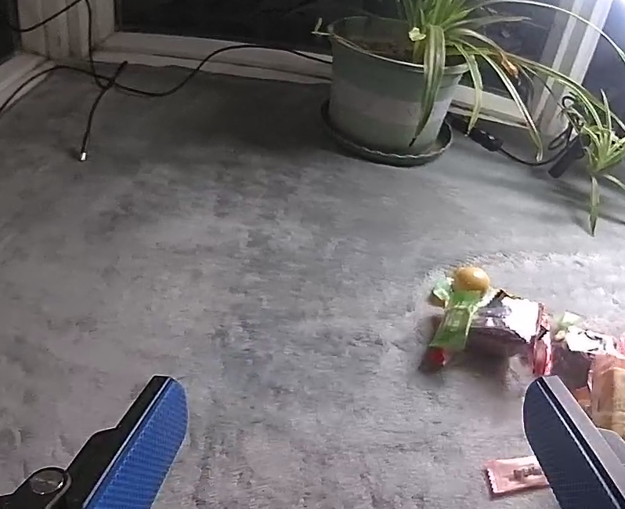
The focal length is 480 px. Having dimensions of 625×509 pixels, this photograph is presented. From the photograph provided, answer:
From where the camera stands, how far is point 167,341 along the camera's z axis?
31.2 cm

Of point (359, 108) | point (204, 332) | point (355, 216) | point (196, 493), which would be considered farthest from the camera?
point (359, 108)

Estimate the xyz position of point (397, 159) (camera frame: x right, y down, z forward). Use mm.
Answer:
(87, -98, 485)

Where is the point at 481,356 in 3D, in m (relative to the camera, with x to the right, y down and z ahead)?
(0.121, 0.074, 0.328)

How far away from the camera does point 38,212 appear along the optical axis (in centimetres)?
38.6

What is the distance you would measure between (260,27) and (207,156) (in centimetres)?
28.2

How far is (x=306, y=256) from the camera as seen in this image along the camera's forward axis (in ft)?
1.26

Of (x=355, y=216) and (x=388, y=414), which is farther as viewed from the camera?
(x=355, y=216)

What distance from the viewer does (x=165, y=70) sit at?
2.017ft

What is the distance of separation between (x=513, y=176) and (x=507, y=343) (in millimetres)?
272

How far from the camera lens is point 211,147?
1.588ft

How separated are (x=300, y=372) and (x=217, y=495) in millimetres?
98

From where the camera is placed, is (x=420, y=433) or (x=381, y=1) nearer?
(x=420, y=433)

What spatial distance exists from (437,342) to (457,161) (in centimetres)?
27.2

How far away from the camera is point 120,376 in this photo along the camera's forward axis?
288 mm

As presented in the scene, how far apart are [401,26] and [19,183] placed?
1.487ft

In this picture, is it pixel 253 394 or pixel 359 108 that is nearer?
pixel 253 394

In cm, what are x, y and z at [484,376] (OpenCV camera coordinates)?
(11.9, 8.6, 31.5)

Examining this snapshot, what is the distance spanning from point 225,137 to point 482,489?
1.351 ft

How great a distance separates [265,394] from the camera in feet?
0.96

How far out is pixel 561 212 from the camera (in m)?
0.47

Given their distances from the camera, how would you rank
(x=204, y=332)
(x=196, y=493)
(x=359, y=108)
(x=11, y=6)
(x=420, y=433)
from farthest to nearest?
1. (x=11, y=6)
2. (x=359, y=108)
3. (x=204, y=332)
4. (x=420, y=433)
5. (x=196, y=493)

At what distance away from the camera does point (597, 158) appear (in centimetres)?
44.6
